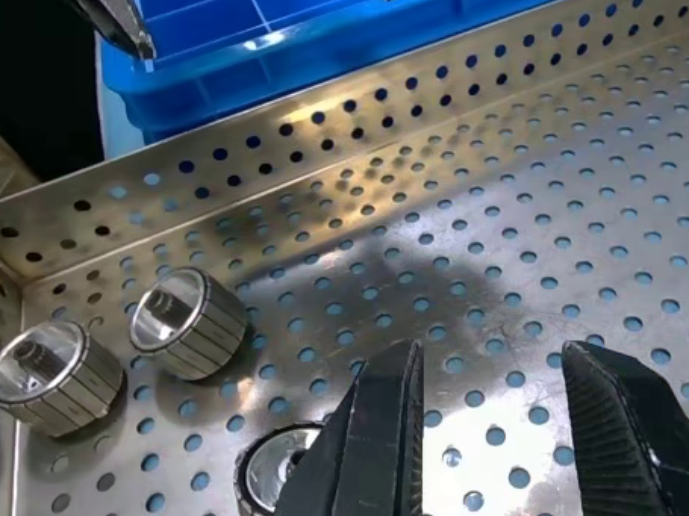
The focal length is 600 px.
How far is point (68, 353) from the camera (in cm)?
19.4
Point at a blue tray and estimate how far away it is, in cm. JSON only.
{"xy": [255, 20], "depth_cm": 33.2}
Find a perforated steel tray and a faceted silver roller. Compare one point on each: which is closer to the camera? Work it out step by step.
Perforated steel tray: pixel (654, 165), depth ~ 24.4 cm
Faceted silver roller: pixel (187, 324), depth ~ 18.9 cm
Compare the depths: 18.9 < 24.4
Answer: faceted silver roller
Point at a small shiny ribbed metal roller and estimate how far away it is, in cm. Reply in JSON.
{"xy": [265, 466], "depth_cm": 15.3}
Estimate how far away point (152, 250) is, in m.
0.253
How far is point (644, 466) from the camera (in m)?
0.067
